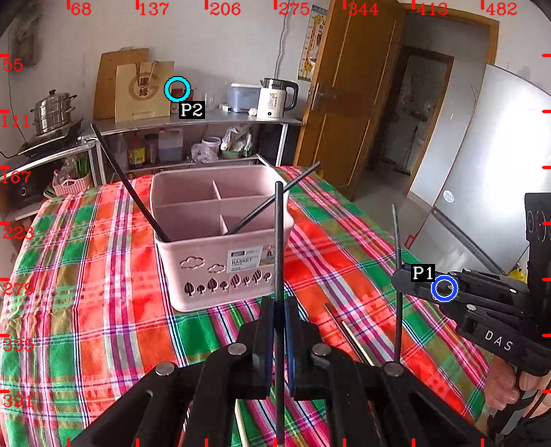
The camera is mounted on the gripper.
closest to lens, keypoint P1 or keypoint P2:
keypoint P1
